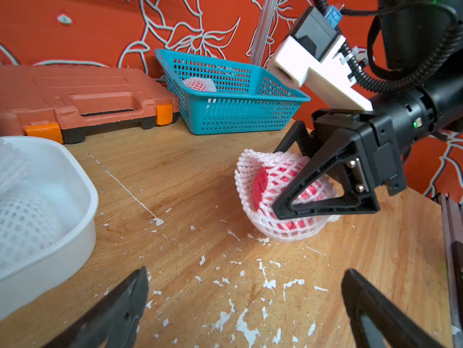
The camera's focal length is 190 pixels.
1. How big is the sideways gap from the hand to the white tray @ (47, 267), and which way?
Looks like 15.4 cm to the left.
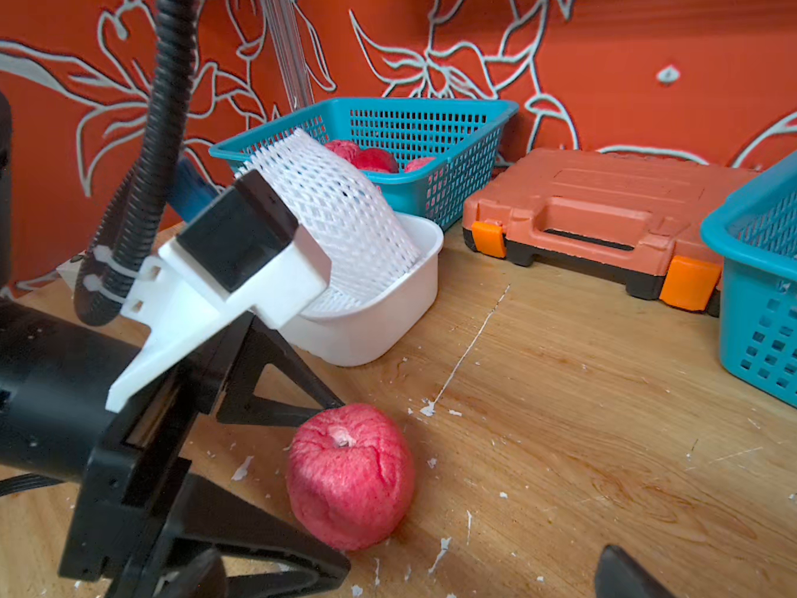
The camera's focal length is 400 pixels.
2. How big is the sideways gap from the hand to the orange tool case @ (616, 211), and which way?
Looks like 19.1 cm to the right.
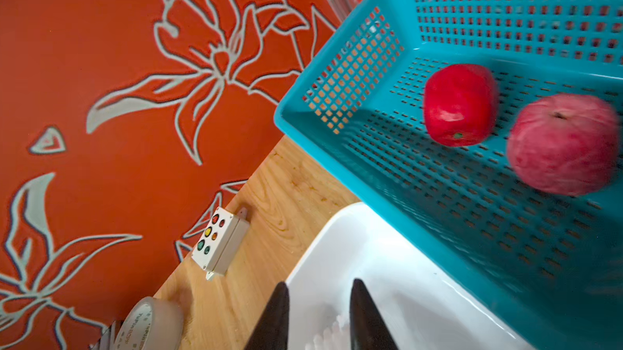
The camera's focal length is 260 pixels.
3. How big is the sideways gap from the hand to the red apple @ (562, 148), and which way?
Looks like 16.8 cm to the right.
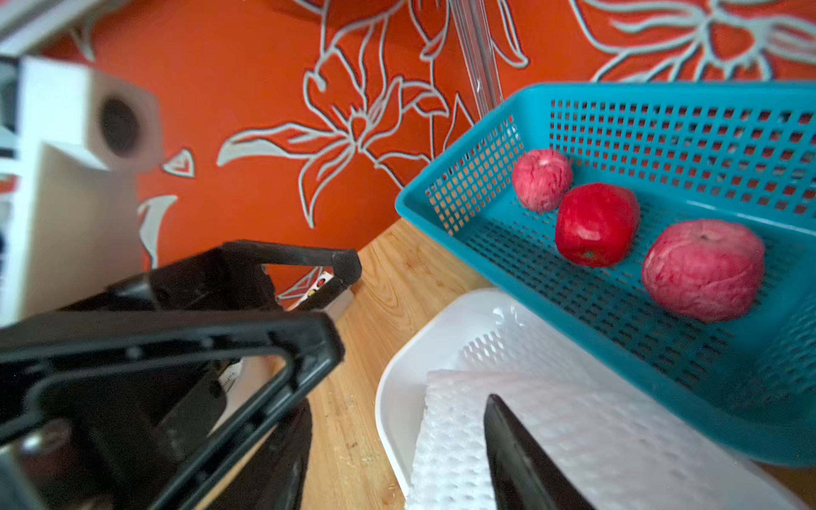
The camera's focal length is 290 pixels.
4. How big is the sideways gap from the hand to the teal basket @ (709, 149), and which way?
Looks like 29.2 cm to the right.
